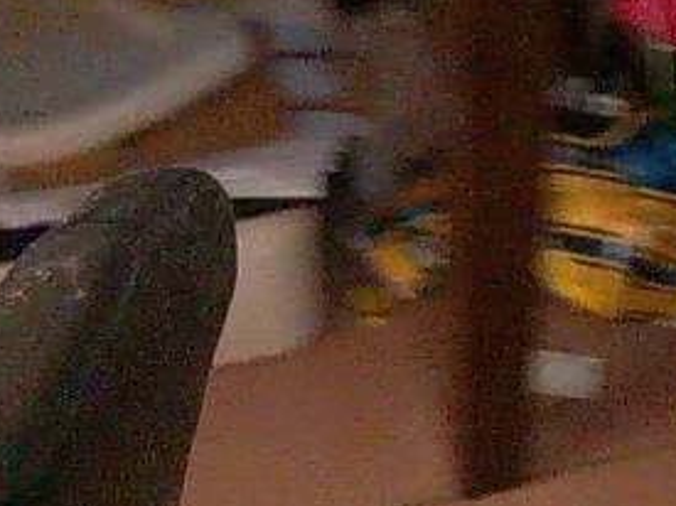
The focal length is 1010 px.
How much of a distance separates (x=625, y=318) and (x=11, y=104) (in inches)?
25.15

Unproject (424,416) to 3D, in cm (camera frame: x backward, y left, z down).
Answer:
(-97.4, -8.5, 15.6)

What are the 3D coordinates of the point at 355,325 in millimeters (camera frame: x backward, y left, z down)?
(-1058, -21, 75)

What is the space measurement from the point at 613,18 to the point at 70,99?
0.558 metres

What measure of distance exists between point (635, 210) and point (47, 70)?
57.8cm

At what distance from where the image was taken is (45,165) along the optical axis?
88.5cm

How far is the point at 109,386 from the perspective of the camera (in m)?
0.072

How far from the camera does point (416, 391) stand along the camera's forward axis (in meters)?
0.993

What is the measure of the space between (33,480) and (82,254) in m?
0.020

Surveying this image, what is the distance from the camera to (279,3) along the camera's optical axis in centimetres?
92.1

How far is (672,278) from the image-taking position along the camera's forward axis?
1.009 m

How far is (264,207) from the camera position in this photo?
91.0 centimetres

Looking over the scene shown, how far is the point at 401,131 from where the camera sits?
1045 mm

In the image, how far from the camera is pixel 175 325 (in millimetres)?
87

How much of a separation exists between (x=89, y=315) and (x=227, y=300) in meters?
0.035

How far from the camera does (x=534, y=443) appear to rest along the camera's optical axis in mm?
868

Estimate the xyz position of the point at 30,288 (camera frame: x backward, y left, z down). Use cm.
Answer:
(-7.6, 2.2, 0.2)
